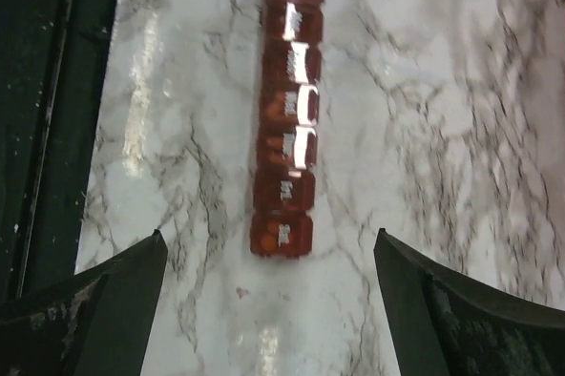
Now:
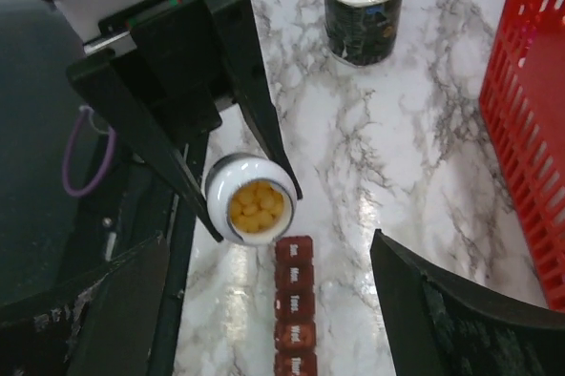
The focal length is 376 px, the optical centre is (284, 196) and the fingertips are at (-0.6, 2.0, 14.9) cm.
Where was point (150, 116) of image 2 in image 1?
out of view
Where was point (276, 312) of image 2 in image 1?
[257, 76]
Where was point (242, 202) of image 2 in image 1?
out of view
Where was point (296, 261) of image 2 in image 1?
[299, 3]
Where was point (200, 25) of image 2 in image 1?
out of view
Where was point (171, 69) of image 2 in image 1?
out of view
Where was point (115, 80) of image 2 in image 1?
out of view
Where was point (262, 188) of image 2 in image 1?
out of view
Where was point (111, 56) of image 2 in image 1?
out of view
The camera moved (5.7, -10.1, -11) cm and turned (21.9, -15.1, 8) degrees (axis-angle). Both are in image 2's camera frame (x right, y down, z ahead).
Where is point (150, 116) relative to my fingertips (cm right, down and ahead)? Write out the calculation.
Same point in image 1: out of view, so can't triangulate
Depth by eye ≈ 20.3 cm
Right of the camera = (x - centre x) × depth / focal length = (150 - 284) × 20.3 / 376 = -7.2 cm
Down from the camera = (y - centre y) × depth / focal length = (116 - 196) × 20.3 / 376 = -4.3 cm
From the fingertips = (right, down, depth) - fingertips = (-7.2, -4.3, 20.3) - (-0.6, 2.0, 14.9) = (-6.6, -6.3, 5.4) cm
Between the fingers? no
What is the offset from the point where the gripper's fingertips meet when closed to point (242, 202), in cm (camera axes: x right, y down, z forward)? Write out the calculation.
Same point in image 1: out of view, so can't triangulate
Depth by eye ≈ 18.6 cm
Right of the camera = (x - centre x) × depth / focal length = (242 - 284) × 18.6 / 376 = -2.1 cm
Down from the camera = (y - centre y) × depth / focal length = (202 - 196) × 18.6 / 376 = 0.3 cm
From the fingertips = (right, down, depth) - fingertips = (-2.1, 0.3, 18.6) - (-0.6, 2.0, 14.9) = (-1.5, -1.7, 3.7) cm
Between the fingers? no
